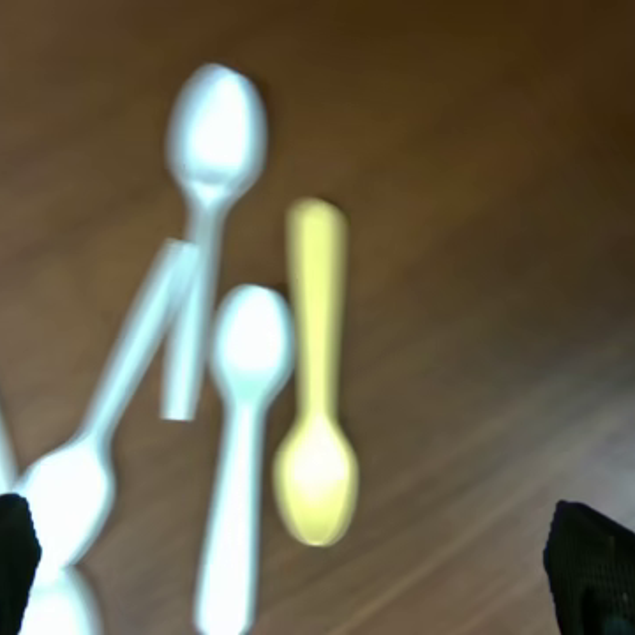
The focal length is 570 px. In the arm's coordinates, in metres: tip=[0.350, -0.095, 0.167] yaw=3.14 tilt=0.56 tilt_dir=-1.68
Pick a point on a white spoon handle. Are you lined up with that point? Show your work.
White spoon handle: at (221, 611)
Going straight down, the gripper lands at: (266, 438)
Gap right in the image ≈ -0.020 m
Gap up in the image ≈ -0.078 m
Image right, in the arm's axes = (cos(yaw), sin(yaw)) = (cos(3.14), sin(3.14)) = (-1.000, 0.002)
Image up, in the arm's axes = (-sin(yaw), cos(yaw)) = (-0.002, -1.000)
Move = gap right * image right + gap up * image up = -0.020 * (-1.000, 0.002) + (-0.078) * (-0.002, -1.000) = (0.020, 0.078) m
Goal = tip + move = (0.350, -0.095) + (0.020, 0.078) = (0.370, -0.017) m
Distance to move = sqrt(0.020^2 + 0.078^2) = 0.081 m
Lined up (within 0.02 m)? 0.081 >= 0.02, so no
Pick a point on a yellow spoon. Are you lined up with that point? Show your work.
Yellow spoon: at (316, 461)
Going straight down, the gripper lands at: (266, 438)
Gap right in the image ≈ 0.023 m
Gap up in the image ≈ -0.010 m
Image right, in the arm's axes = (cos(yaw), sin(yaw)) = (cos(3.14), sin(3.14)) = (-1.000, 0.002)
Image up, in the arm's axes = (-sin(yaw), cos(yaw)) = (-0.002, -1.000)
Move = gap right * image right + gap up * image up = 0.023 * (-1.000, 0.002) + (-0.010) * (-0.002, -1.000) = (-0.023, 0.010) m
Goal = tip + move = (0.350, -0.095) + (-0.023, 0.010) = (0.327, -0.085) m
Distance to move = sqrt((-0.023)^2 + 0.010^2) = 0.025 m
Lined up (within 0.02 m)? 0.025 >= 0.02, so no
